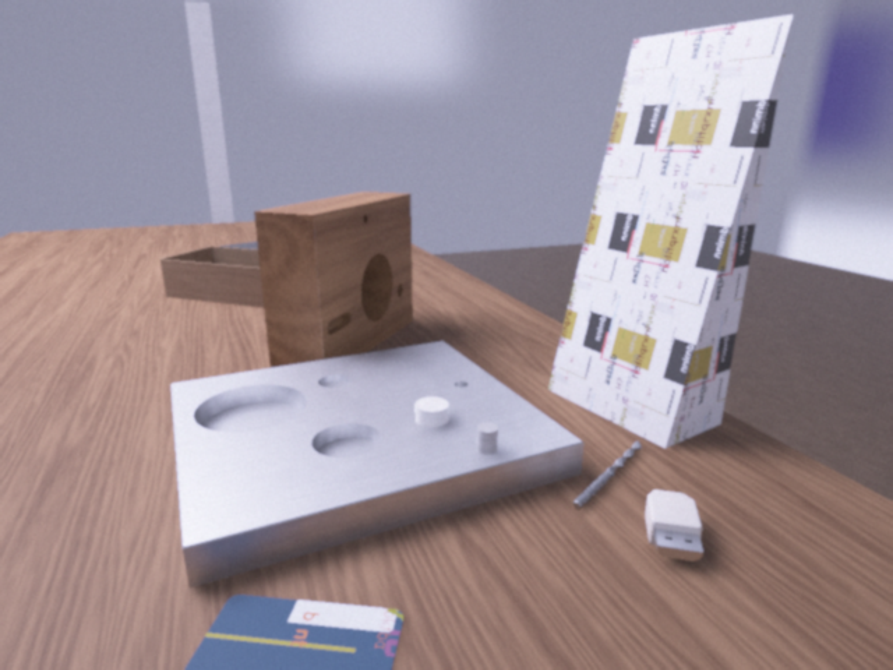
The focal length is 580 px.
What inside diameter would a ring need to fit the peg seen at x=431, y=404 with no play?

0.6 inches.

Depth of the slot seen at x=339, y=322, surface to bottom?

0.2 inches.

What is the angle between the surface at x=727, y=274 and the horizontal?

90°.

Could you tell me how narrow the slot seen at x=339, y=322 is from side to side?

0.3 inches.

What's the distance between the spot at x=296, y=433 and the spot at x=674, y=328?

6.8 inches.

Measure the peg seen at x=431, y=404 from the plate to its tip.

0.3 inches.

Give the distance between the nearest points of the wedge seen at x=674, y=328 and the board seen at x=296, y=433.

1.5 inches.

